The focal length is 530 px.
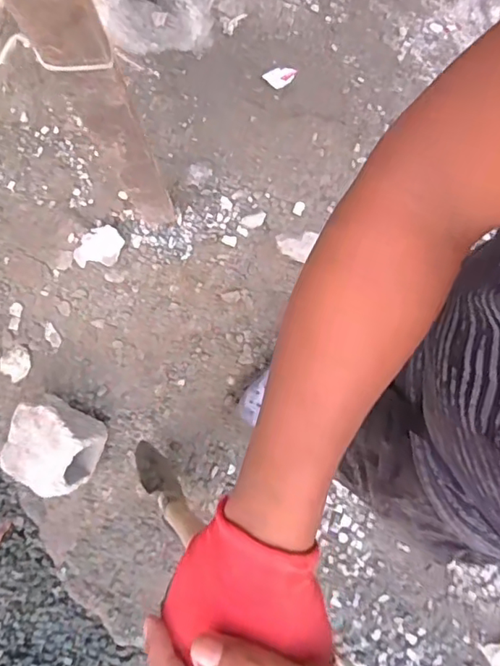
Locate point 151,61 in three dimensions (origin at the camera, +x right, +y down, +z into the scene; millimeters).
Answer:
(-277, -762, 1374)

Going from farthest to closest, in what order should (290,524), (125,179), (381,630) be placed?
(381,630) → (125,179) → (290,524)

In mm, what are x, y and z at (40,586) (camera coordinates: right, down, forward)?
(-506, 593, 1389)

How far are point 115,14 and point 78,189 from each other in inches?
20.31

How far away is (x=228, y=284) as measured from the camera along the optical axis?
1.334m

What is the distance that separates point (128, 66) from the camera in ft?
4.401

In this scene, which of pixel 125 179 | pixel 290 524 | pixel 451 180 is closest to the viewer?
pixel 451 180

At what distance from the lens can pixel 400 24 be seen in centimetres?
144.2

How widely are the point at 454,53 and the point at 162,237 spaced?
1021mm

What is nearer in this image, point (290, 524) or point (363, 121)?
point (290, 524)

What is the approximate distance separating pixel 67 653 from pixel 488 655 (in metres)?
0.979

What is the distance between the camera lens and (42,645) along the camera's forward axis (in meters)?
1.372

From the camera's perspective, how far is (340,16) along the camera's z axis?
56.51 inches

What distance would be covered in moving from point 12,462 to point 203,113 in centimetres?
97.5

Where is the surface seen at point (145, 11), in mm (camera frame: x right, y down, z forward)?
(-298, -917, 1377)

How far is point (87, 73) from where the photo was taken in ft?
1.928

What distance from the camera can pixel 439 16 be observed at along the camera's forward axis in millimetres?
1439

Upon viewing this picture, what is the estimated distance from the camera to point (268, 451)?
0.354 meters

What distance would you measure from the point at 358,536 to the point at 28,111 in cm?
140.8

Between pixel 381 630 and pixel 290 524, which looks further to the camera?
pixel 381 630

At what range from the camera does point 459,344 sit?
413 millimetres

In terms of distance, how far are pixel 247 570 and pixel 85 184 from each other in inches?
48.28

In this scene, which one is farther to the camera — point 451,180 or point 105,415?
point 105,415
